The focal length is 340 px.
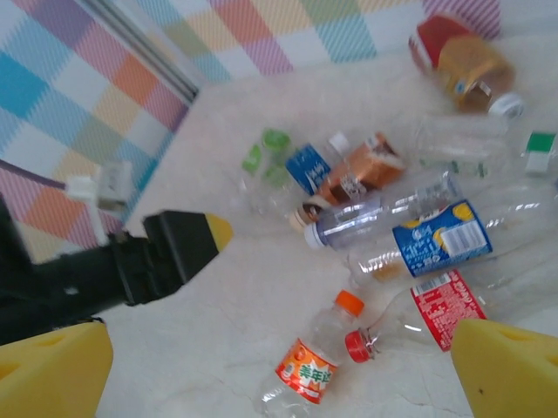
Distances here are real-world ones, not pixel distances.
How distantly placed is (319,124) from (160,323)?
0.419 meters

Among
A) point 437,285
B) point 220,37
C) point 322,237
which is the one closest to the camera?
point 437,285

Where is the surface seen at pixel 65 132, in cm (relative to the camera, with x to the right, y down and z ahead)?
(-42.9, -15.9, 69.8)

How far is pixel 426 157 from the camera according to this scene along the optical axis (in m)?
0.391

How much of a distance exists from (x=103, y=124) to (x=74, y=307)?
611mm

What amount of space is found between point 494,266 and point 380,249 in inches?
4.40

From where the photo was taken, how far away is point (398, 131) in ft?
1.561

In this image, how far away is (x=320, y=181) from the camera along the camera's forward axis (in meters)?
0.460

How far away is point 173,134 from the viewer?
894 millimetres

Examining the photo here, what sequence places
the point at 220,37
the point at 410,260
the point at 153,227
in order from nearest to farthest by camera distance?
the point at 153,227, the point at 410,260, the point at 220,37

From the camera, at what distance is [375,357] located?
1.180ft

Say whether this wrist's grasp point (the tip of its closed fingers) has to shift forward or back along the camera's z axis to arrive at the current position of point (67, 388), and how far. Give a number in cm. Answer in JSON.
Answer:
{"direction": "back", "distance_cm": 1.7}

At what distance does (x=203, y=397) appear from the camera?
0.448m

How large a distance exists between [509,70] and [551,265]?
0.706ft

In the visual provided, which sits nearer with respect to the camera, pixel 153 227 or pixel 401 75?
pixel 153 227

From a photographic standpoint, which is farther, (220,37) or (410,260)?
(220,37)

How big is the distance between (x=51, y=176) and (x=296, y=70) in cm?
53.7

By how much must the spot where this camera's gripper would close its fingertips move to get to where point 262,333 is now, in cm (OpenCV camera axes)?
(-1.7, 12.6, 35.2)

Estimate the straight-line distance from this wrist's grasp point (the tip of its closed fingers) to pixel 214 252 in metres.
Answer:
0.194

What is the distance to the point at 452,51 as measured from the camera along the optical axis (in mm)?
406

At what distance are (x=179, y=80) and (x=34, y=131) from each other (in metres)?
0.350

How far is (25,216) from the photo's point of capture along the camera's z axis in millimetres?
660

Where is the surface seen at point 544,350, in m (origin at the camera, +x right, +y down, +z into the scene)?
(0.056, 0.029, 0.071)

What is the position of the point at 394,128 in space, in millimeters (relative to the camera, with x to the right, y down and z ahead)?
(169, -116, 482)

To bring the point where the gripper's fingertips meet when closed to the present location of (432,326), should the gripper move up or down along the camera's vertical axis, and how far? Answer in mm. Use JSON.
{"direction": "down", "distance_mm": 64}

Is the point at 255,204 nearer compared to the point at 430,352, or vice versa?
the point at 430,352

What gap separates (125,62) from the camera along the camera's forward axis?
0.774 metres
